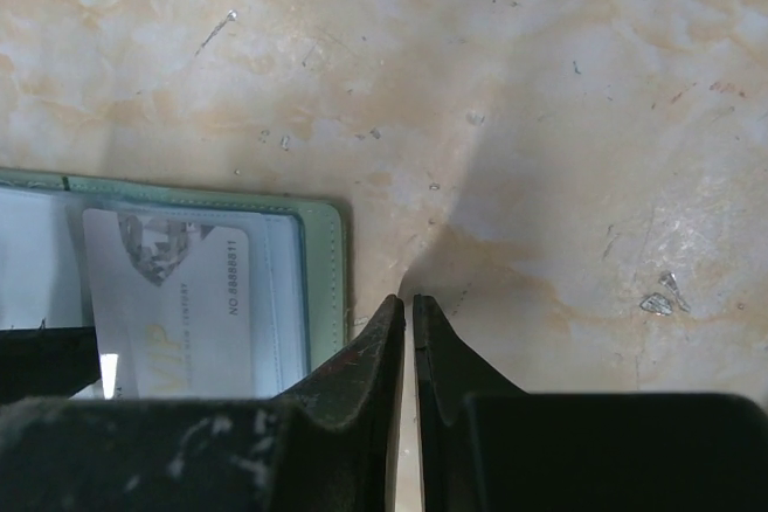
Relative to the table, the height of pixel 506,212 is 0.0 centimeters.
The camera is 13.7 centimeters above the table.
